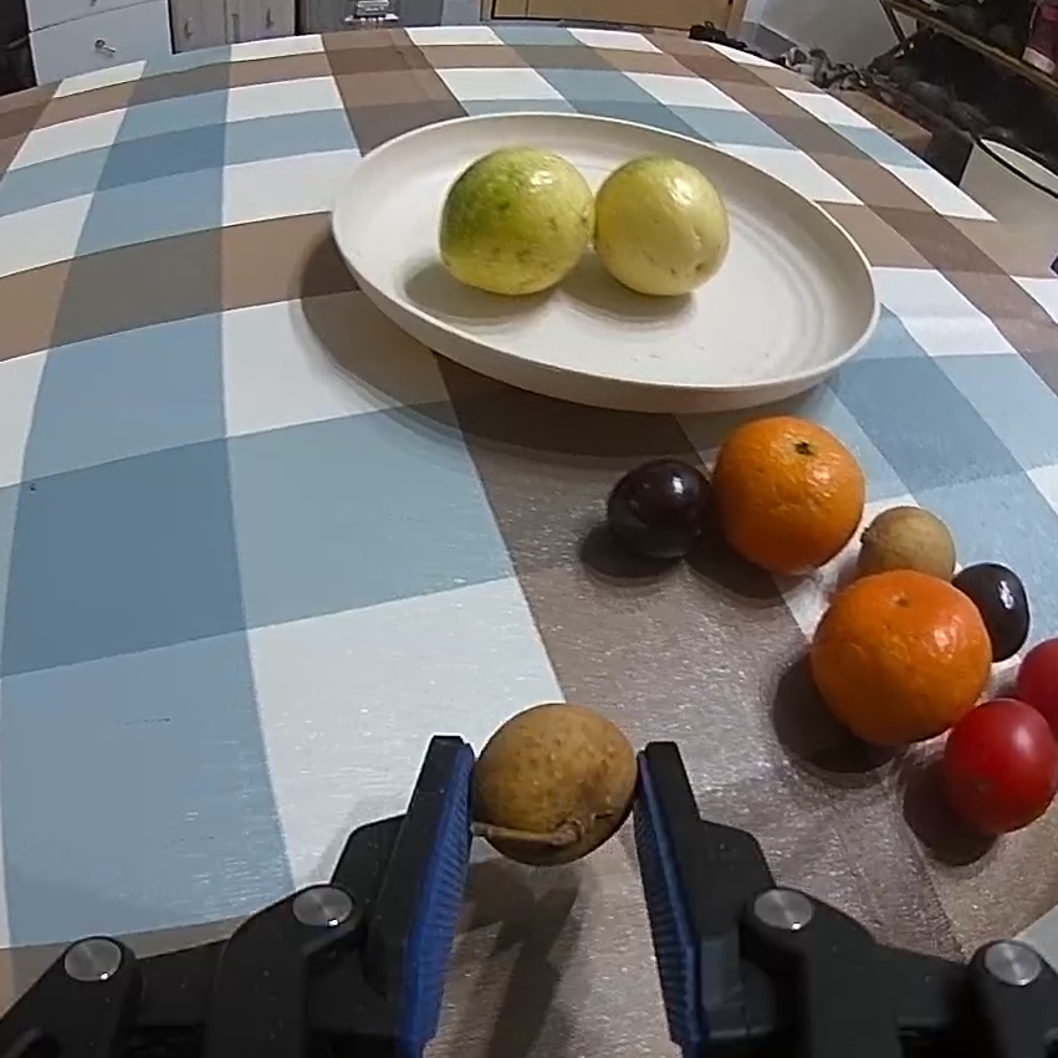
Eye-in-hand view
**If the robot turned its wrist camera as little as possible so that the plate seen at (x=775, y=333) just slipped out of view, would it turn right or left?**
Left.

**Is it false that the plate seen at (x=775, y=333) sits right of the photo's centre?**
No.

